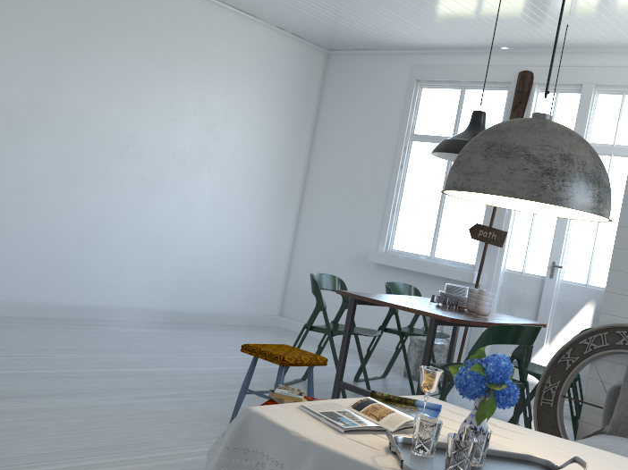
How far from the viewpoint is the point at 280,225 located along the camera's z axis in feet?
33.7

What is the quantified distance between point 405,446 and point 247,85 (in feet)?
24.4

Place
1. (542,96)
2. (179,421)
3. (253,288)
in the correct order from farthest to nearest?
(253,288) → (542,96) → (179,421)

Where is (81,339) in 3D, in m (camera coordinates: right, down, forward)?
(-2.07, 0.94, 7.25)

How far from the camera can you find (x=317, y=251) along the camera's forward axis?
33.4ft

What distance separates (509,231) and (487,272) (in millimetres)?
489

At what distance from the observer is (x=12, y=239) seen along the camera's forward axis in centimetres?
775

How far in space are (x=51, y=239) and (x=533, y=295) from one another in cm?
490

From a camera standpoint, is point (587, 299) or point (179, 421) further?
point (587, 299)

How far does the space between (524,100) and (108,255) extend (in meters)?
4.69

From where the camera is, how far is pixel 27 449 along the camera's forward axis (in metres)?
4.12

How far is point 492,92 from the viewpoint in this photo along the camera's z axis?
28.7ft

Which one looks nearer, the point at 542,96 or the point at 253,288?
the point at 542,96

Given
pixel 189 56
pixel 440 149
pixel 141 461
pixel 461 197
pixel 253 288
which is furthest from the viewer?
pixel 253 288

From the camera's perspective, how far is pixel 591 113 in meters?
7.88

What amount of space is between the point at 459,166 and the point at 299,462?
1115 mm

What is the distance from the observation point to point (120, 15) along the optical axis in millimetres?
8239

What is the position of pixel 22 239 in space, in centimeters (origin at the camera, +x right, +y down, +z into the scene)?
(-278, 4, 783)

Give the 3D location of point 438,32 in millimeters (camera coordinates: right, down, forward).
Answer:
(1341, -2173, 8508)

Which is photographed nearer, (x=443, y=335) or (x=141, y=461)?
(x=141, y=461)

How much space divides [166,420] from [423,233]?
15.7ft

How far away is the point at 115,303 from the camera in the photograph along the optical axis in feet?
28.4

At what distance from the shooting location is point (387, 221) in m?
9.43
